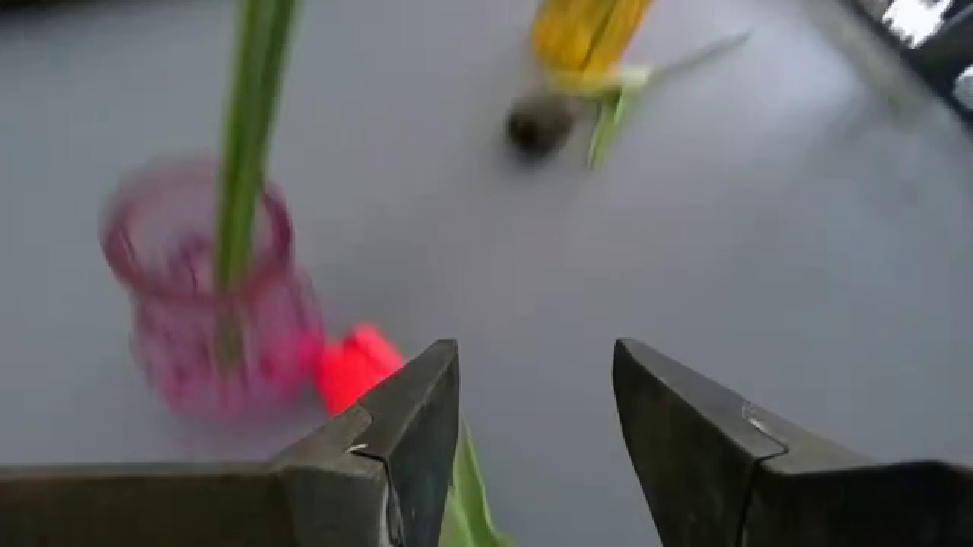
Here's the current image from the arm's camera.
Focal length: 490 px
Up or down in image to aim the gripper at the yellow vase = up
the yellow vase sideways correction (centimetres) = right: 4.8
